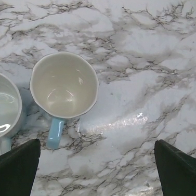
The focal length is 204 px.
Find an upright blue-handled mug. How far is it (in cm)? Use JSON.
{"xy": [63, 85], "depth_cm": 30.7}
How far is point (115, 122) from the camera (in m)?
0.373
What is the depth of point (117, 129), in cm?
37.2
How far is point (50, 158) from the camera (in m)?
0.335
